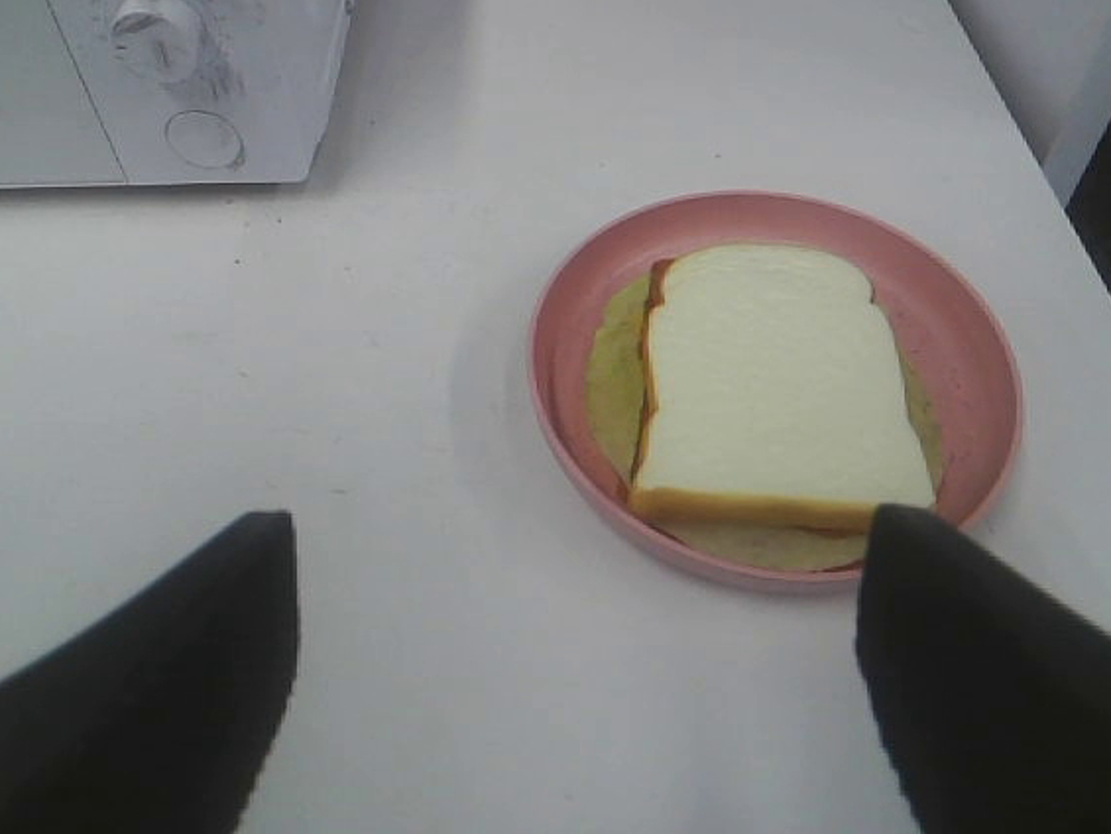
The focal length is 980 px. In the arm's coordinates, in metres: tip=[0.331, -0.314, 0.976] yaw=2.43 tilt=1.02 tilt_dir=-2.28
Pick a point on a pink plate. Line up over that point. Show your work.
Pink plate: at (966, 313)
Where the gripper would land: below the image
Offset right in the image ≈ 0.182 m
Offset up in the image ≈ 0.223 m
Image right, in the arm's axes = (cos(yaw), sin(yaw)) = (cos(2.43), sin(2.43)) = (-0.757, 0.653)
Image up, in the arm's axes = (-sin(yaw), cos(yaw)) = (-0.653, -0.757)
Move = offset right × image right + offset up × image up = 0.182 × (-0.757, 0.653) + 0.223 × (-0.653, -0.757) = (-0.283, -0.050) m
Target = tip + move = (0.331, -0.314) + (-0.283, -0.050) = (0.048, -0.364) m
Distance to move = √((-0.283)² + (-0.050)²) = 0.287 m
Lined up before moving (within 0.02 m)? 0.287 ≥ 0.02, so no
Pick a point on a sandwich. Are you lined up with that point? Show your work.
Sandwich: at (789, 394)
Where the gripper would land: below the image
Offset right in the image ≈ 0.088 m
Offset up in the image ≈ 0.160 m
Image right, in the arm's axes = (cos(yaw), sin(yaw)) = (cos(2.43), sin(2.43)) = (-0.757, 0.653)
Image up, in the arm's axes = (-sin(yaw), cos(yaw)) = (-0.653, -0.757)
Move = offset right × image right + offset up × image up = 0.088 × (-0.757, 0.653) + 0.160 × (-0.653, -0.757) = (-0.171, -0.064) m
Target = tip + move = (0.331, -0.314) + (-0.171, -0.064) = (0.160, -0.378) m
Distance to move = √((-0.171)² + (-0.064)²) = 0.183 m
Lined up (within 0.02 m)? 0.183 ≥ 0.02, so no
